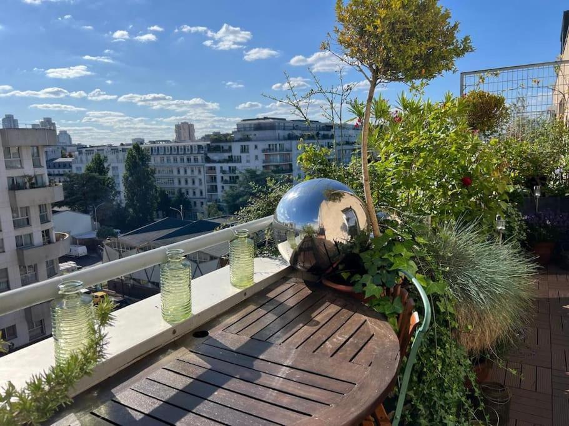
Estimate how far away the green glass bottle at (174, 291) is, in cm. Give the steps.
Edge pixels: (176, 249), (175, 323)
Actual size ~ 29.5 cm
Apparent size = sqrt((176 - 175)**2 + (323 - 249)**2) = 74 px
Focal length ~ 390 px
Depth = focal length * actual size / apparent size = 390 * 29.5 / 74 = 155.5 cm
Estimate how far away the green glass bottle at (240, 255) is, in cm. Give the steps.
Edge pixels: (241, 229), (241, 288)
Actual size ~ 30.3 cm
Apparent size = 288 - 229 = 59 px
Depth = focal length * actual size / apparent size = 390 * 30.3 / 59 = 200.3 cm
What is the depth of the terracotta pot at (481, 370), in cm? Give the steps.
Edge pixels: (483, 361), (483, 382)
Actual size ~ 11.9 cm
Apparent size = 382 - 361 = 21 px
Depth = focal length * actual size / apparent size = 390 * 11.9 / 21 = 221.0 cm
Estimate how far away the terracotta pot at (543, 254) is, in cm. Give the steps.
Edge pixels: (543, 241), (543, 265)
Actual size ~ 26.3 cm
Apparent size = 265 - 241 = 24 px
Depth = focal length * actual size / apparent size = 390 * 26.3 / 24 = 427.4 cm
